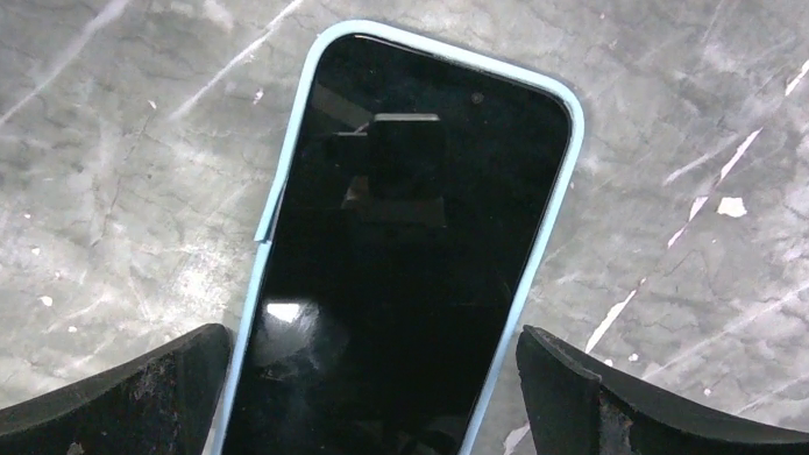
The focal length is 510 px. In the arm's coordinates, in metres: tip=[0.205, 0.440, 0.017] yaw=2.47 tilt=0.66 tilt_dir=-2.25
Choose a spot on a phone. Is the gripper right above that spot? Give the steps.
Phone: pixel (434, 134)
Spot straight below the gripper: (371, 340)
Error right in the image ≈ 0.017 m
Error up in the image ≈ 0.059 m
Image right, in the arm's axes = (cos(yaw), sin(yaw)) = (cos(2.47), sin(2.47)) = (-0.783, 0.622)
Image up, in the arm's axes = (-sin(yaw), cos(yaw)) = (-0.622, -0.783)
Move = error right × image right + error up × image up = 0.017 × (-0.783, 0.622) + 0.059 × (-0.622, -0.783) = (-0.050, -0.036) m
New position = tip + move = (0.205, 0.440) + (-0.050, -0.036) = (0.155, 0.404) m
Length of the move = √((-0.050)² + (-0.036)²) = 0.062 m
Lined up (within 0.02 m)? 0.062 ≥ 0.02, so no
